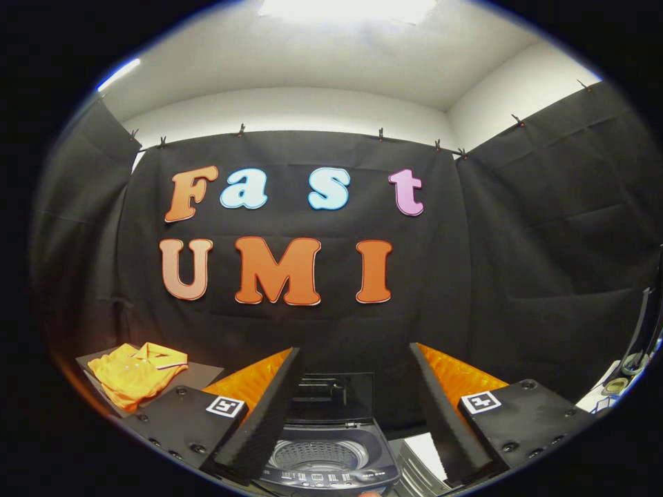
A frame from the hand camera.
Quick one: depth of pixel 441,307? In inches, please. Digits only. 39.0
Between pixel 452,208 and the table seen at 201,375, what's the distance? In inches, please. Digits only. 55.9
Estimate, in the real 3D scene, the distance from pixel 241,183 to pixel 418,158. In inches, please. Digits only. 39.6
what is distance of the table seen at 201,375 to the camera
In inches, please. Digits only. 17.0
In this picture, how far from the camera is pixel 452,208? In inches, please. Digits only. 43.7
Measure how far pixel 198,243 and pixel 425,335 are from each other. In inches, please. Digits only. 47.6
